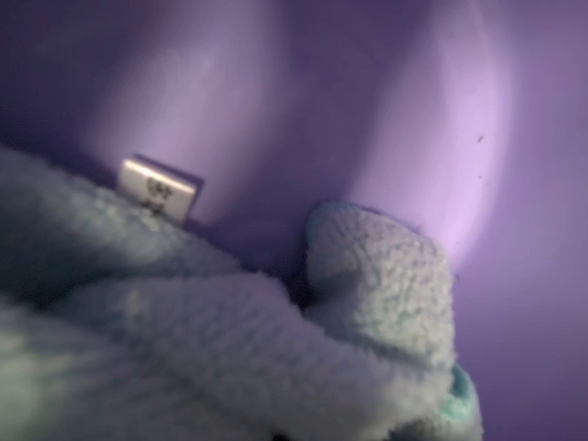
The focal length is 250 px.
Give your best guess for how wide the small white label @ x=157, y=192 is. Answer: Around 1.0 centimeters, I'd say.
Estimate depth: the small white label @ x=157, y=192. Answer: Approximately 6.5 centimeters.
